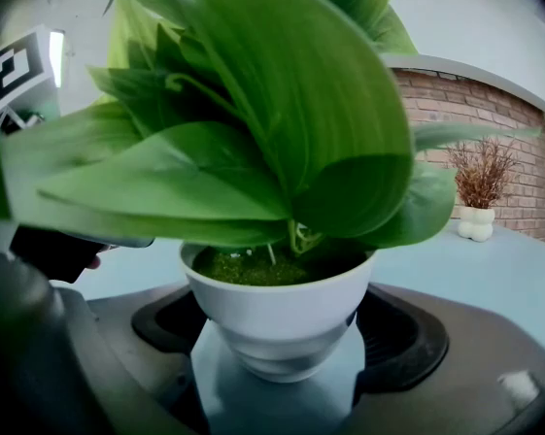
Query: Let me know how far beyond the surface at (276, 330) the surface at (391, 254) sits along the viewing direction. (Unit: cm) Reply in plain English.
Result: The depth gap between the surface at (276, 330) and the farther surface at (391, 254) is 14.4 centimeters.
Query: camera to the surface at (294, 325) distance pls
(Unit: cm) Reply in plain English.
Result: In this image, the depth of the surface at (294, 325) is roughly 6.9 centimeters.
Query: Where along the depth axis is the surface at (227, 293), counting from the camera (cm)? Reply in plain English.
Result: The surface at (227, 293) is at a depth of 6.3 centimeters.
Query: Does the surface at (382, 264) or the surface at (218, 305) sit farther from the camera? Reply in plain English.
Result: Of the surface at (382, 264) and the surface at (218, 305), the camera is farther from the surface at (382, 264).
